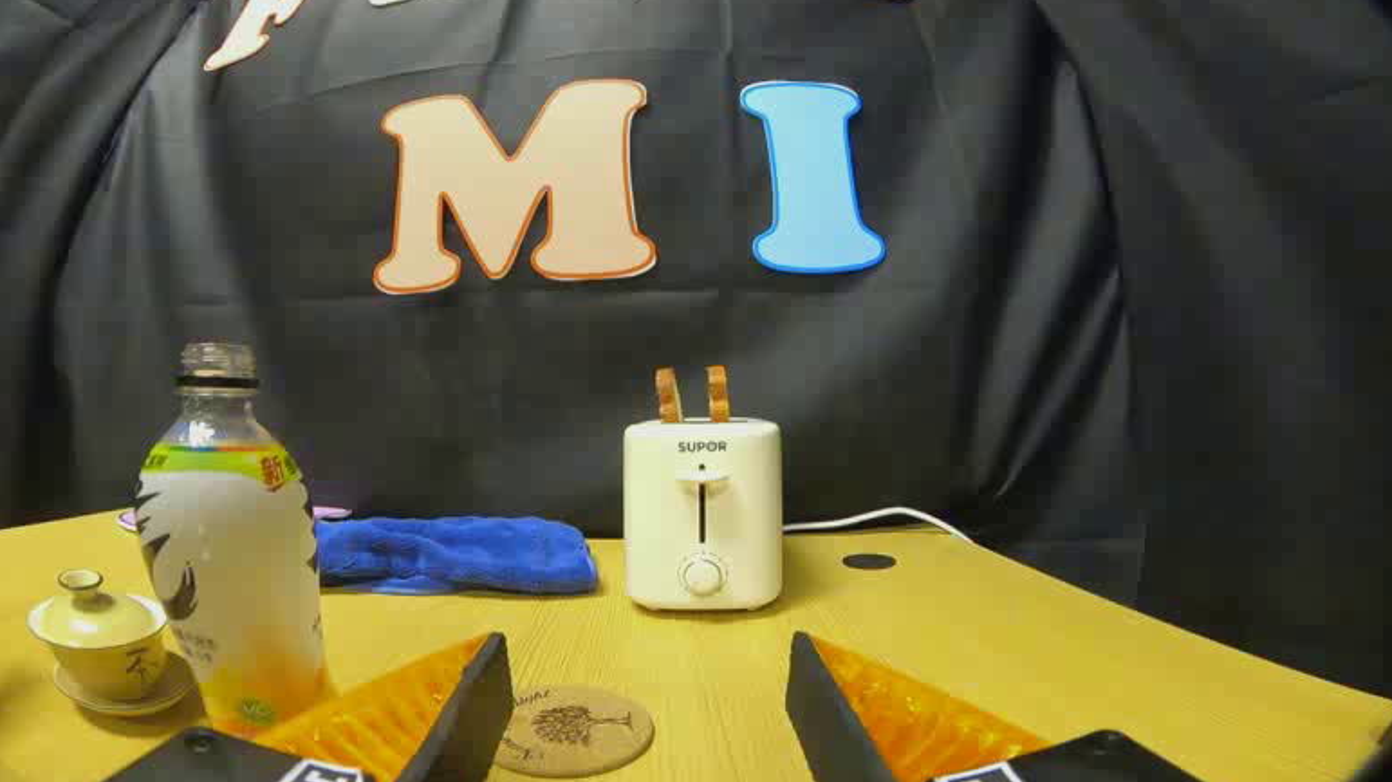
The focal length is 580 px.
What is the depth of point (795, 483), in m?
0.81
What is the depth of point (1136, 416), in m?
0.74
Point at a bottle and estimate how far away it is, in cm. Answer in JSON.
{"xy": [222, 512], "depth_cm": 13.8}
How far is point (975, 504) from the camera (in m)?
0.81
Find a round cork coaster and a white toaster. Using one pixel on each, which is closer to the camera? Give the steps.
Round cork coaster: at (576, 734), depth ≈ 25.9 cm
White toaster: at (697, 463), depth ≈ 45.8 cm
Compare the depths: 25.9 < 45.8
Closer to the camera: round cork coaster
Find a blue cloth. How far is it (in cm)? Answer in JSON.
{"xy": [481, 553], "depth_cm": 53.6}
